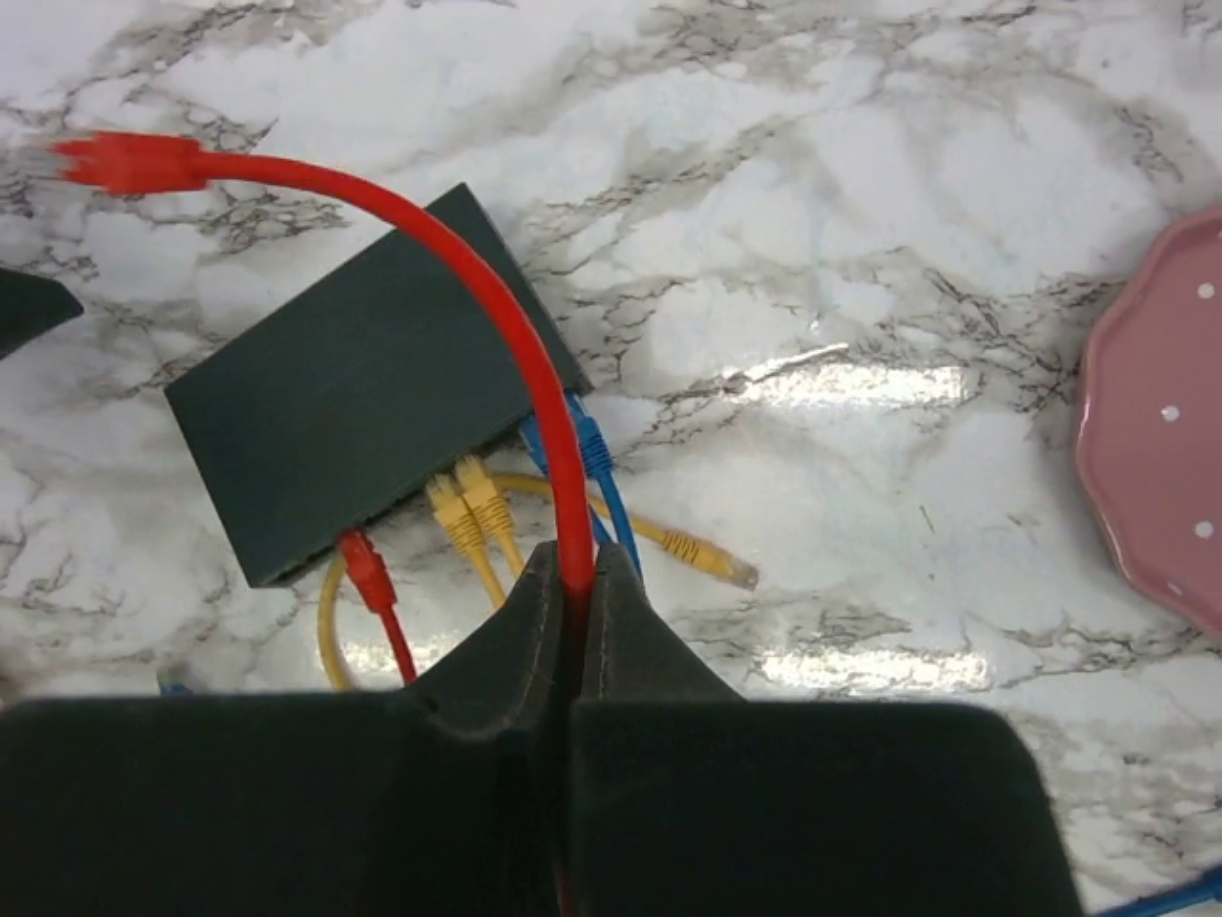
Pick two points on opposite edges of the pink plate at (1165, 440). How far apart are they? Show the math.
Physical size ≈ 13.9 cm
Edges: (1148, 251), (1148, 597)
Size in the image = 597 − 251 = 346 px
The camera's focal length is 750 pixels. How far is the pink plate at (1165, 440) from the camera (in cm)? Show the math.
Distance from the camera = focal length × physical size ÷ size in the image = 750 × 13.9 ÷ 346 = 30.1 cm
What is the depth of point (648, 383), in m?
0.33
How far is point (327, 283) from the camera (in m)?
0.31
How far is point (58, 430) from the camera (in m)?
0.35
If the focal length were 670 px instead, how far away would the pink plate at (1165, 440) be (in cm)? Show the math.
Distance from the camera = focal length × physical size ÷ size in the image = 670 × 13.9 ÷ 346 = 26.9 cm
